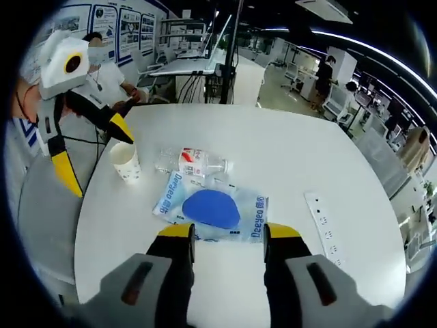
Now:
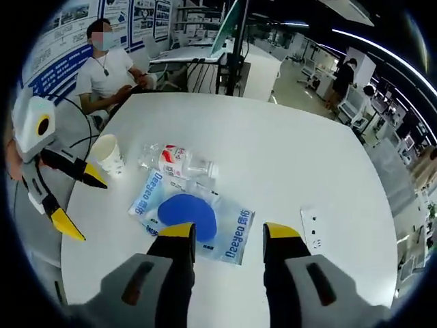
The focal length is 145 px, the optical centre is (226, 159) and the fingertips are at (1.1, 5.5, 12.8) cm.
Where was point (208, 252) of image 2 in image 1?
[236, 236]
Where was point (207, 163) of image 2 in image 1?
[222, 161]
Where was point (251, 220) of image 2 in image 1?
[266, 204]
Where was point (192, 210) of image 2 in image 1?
[214, 203]
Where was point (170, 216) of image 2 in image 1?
[194, 211]
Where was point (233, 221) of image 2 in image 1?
[252, 207]
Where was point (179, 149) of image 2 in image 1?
[197, 151]
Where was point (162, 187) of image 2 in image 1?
[183, 186]
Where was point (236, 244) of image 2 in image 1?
[259, 225]
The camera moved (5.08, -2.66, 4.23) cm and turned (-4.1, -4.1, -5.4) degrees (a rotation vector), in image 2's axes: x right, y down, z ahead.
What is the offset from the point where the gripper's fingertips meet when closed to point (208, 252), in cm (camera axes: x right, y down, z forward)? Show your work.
Same point in image 1: (236, 236)
Lens distortion: too large to triangulate
Depth ≈ 19.6 cm
Right of the camera ≈ -2.8 cm
Down from the camera ≈ 15.0 cm
Offset = (right, down, depth) - fingertips = (-2.8, 15.0, 19.6) - (1.1, 5.5, 12.8) = (-3.9, 9.5, 6.8) cm
Is that point where the fingertips would close? no
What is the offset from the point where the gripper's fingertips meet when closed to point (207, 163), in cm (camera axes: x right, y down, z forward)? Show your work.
Same point in image 1: (222, 161)
Lens distortion: small
Without the rotation = (222, 161) rotated by (4.1, 4.1, 5.4) degrees = (233, 151)
Shift in x = 233 - 207 = 26 px
Pixels from centre = 233 - 226 = 7 px
Depth = (focal length · move right - pixels from centre · move ahead) / shift = (145 · 5.08 - 7 · 4.23) / 26 = (736.6 - 29.61) / 26 = 706.99 / 26 = 27.2 cm
Right of the camera ≈ -3.4 cm
Down from the camera ≈ 0.8 cm
Offset = (right, down, depth) - fingertips = (-3.4, 0.8, 27.2) - (1.1, 5.5, 12.8) = (-4.5, -4.7, 14.4) cm
Is that point where the fingertips would close? no
